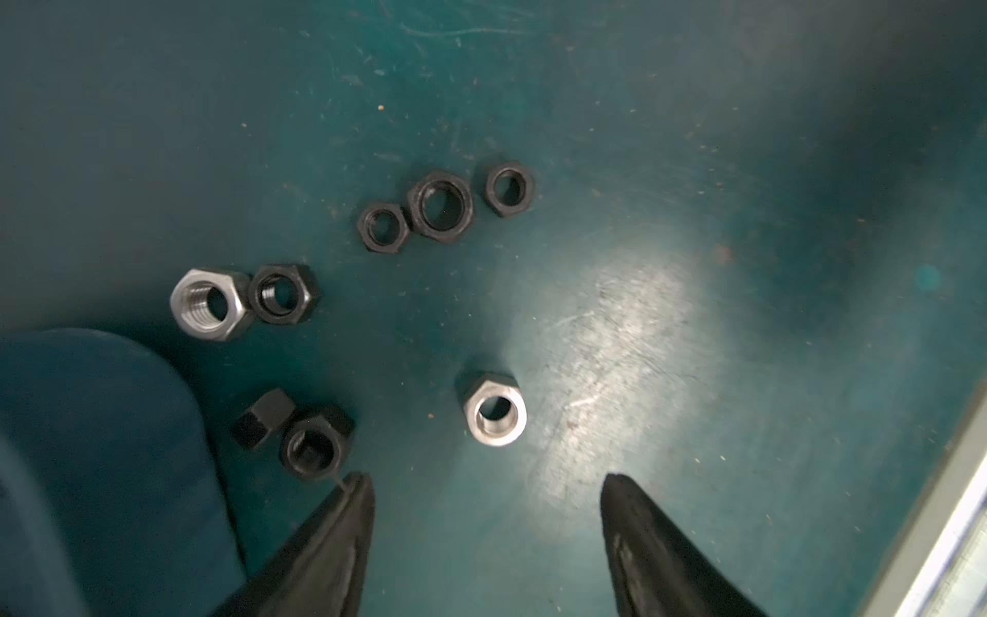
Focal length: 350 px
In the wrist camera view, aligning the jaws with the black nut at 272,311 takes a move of 79 mm left and 27 mm up.
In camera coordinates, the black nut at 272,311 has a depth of 127 mm.
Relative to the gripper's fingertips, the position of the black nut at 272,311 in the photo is higher.
